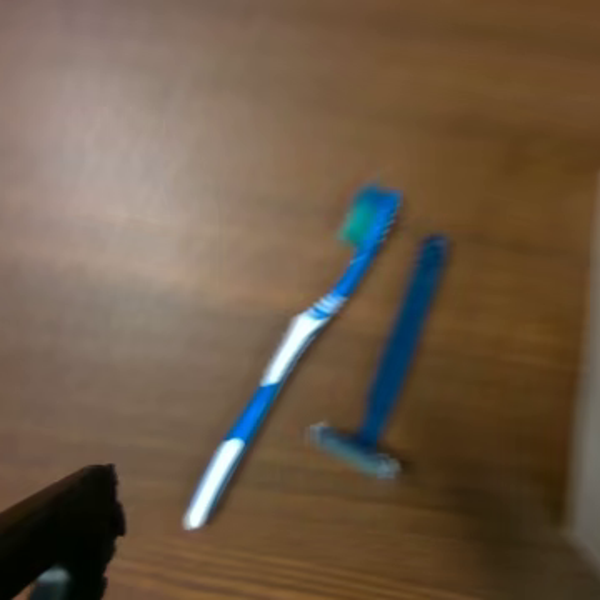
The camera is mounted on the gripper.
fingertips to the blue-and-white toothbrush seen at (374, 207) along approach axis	17.7 centimeters
